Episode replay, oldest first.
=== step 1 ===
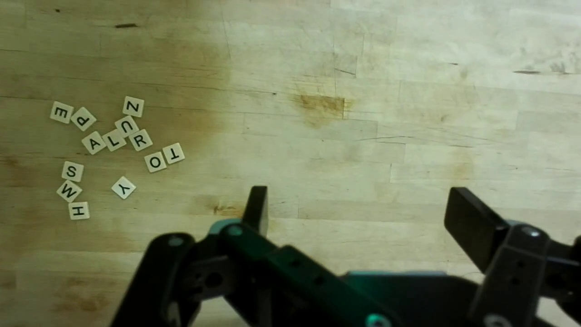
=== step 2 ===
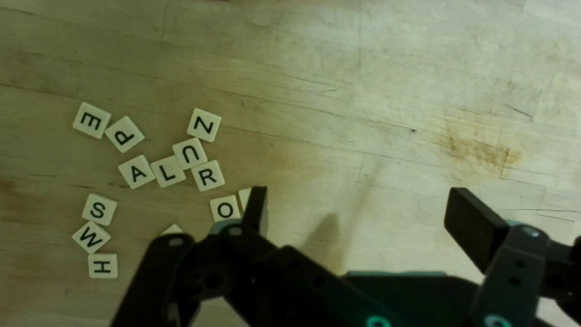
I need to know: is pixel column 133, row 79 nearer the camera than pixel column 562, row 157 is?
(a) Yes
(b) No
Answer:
(a)
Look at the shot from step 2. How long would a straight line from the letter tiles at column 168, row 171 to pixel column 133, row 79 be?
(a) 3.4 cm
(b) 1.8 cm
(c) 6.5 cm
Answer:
(c)
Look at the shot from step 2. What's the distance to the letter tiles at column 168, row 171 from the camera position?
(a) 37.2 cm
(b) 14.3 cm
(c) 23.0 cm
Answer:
(c)
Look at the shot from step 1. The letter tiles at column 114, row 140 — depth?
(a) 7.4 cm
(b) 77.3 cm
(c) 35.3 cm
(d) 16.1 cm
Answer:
(c)
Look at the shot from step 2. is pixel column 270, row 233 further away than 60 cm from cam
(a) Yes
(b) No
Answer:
(b)
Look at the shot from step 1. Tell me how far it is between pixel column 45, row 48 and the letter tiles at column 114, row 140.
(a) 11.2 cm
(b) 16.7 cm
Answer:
(a)
